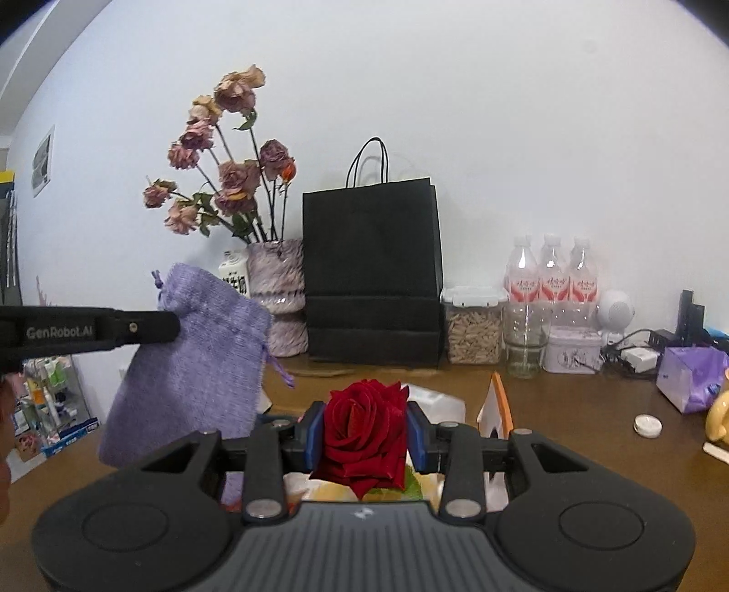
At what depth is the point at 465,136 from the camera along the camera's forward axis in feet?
1.892

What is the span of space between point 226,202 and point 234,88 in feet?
0.706

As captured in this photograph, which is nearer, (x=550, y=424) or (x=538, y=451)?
(x=538, y=451)

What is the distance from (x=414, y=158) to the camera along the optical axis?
62.1 centimetres

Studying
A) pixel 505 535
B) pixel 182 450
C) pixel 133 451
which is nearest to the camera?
pixel 505 535

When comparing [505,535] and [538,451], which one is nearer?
[505,535]

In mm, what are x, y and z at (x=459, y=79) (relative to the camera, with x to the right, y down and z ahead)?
(194, -513, 539)

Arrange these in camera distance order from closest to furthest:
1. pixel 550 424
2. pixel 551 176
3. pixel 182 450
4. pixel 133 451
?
pixel 182 450, pixel 133 451, pixel 550 424, pixel 551 176

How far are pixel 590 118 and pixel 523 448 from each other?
0.737 m

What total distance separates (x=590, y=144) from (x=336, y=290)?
60.5cm

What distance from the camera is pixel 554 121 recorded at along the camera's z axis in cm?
50.6

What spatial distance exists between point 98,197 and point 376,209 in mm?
1181

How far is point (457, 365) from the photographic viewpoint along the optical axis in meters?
0.592

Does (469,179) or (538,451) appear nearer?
(538,451)

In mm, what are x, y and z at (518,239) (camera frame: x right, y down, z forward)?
(283, -165, 569)

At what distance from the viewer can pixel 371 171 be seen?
655 millimetres

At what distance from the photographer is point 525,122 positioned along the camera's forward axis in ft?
1.732

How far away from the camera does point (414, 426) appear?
113 millimetres

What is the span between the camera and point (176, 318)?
18.3cm

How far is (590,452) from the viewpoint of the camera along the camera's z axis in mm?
300

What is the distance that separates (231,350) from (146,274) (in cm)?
99.1

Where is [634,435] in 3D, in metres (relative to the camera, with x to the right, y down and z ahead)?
(0.332, 0.132, 0.306)

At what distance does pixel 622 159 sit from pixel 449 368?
1.874 feet
